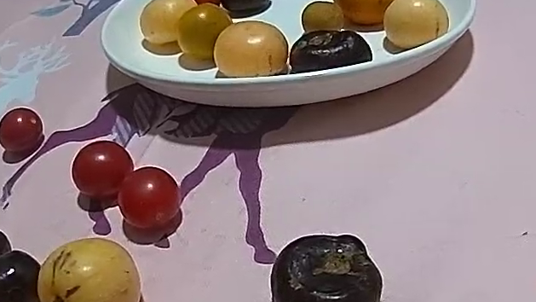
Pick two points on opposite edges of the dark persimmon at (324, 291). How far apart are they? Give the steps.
Real size: about 4.0 cm
Edges: (270, 291), (382, 291)
Size in the image = 382 - 270 = 112 px
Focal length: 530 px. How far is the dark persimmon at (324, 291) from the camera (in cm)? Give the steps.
Depth = focal length * real size / size in the image = 530 * 4.0 / 112 = 18.9 cm
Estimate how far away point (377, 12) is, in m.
0.329
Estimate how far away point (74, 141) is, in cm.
31.0
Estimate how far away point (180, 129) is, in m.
0.300
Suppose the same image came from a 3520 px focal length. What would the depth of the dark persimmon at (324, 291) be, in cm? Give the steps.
Depth = focal length * real size / size in the image = 3520 * 4.0 / 112 = 125.7 cm
